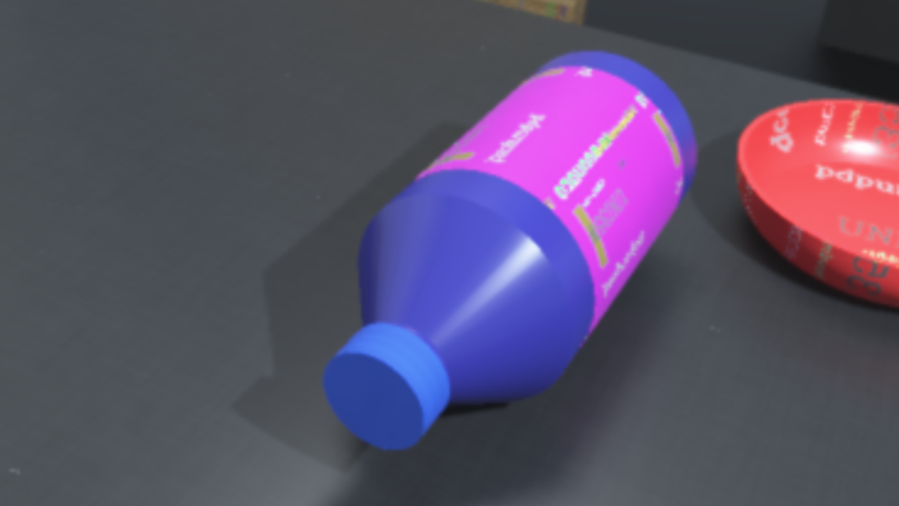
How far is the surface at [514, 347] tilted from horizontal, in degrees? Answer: 81°
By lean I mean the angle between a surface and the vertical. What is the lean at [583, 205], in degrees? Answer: 49°
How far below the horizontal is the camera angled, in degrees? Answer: 36°
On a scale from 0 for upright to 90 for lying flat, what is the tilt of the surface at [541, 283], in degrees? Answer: 31°
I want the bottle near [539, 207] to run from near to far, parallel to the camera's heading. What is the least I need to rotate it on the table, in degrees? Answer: 26°
